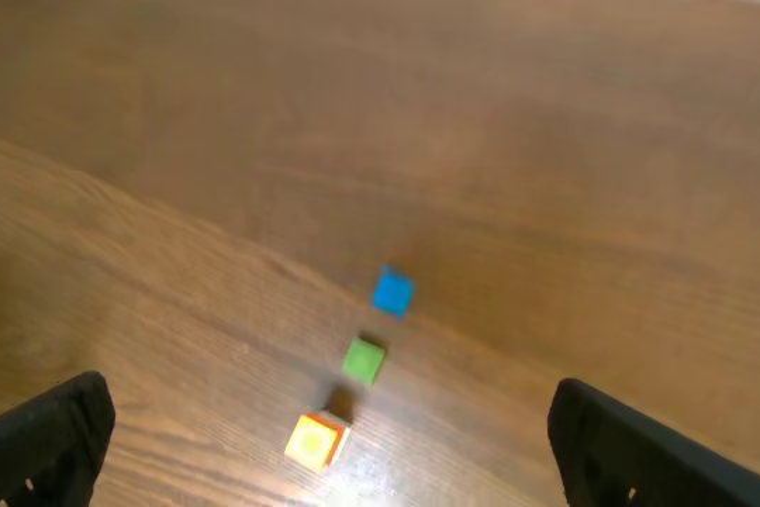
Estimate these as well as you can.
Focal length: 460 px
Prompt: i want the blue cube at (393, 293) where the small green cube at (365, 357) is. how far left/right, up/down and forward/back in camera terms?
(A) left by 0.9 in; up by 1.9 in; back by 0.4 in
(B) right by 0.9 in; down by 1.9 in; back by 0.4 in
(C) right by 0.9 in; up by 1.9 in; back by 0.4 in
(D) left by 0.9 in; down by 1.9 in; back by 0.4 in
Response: (D)

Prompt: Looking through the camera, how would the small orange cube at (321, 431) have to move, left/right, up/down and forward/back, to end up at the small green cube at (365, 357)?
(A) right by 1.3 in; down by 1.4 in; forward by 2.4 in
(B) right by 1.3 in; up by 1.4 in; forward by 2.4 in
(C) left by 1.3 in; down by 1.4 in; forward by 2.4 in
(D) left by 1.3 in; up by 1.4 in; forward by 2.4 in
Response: (B)

